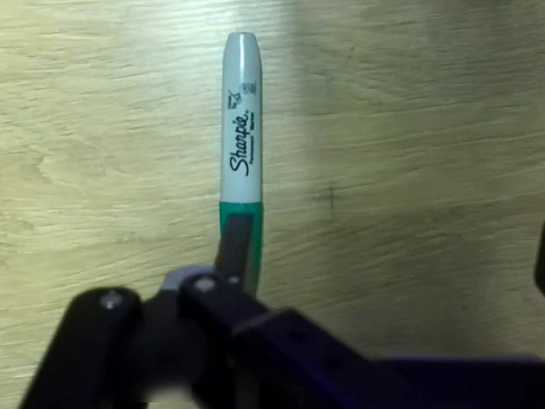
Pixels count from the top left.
the spot at pixel column 312, row 165 observed depth:
294mm
depth to the spot at pixel column 78, row 135:
291mm
farther item, the spot at pixel column 469, row 400 vs the spot at pixel column 412, row 46:
The spot at pixel column 412, row 46
camera-to-spot at pixel column 125, row 222 distance:
299mm
depth order the spot at pixel column 123, row 302 vs the spot at pixel column 50, row 298 - farther:
The spot at pixel column 50, row 298
